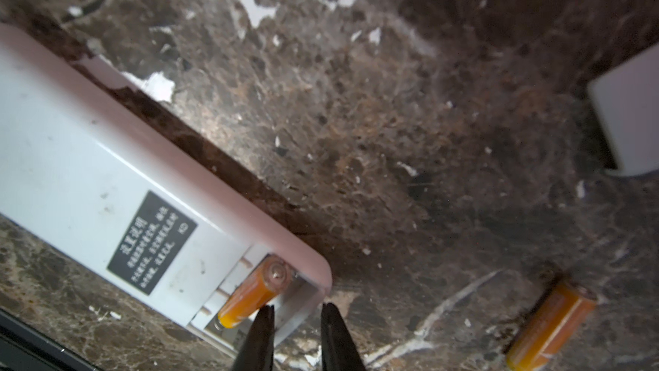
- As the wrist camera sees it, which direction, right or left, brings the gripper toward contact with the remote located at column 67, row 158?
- Left
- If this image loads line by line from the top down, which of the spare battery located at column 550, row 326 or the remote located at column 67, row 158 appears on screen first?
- The remote
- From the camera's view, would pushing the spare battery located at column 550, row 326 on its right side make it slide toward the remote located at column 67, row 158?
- Yes
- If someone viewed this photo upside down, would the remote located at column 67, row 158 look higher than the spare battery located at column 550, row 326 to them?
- No
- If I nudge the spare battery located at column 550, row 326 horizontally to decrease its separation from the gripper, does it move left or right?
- Left
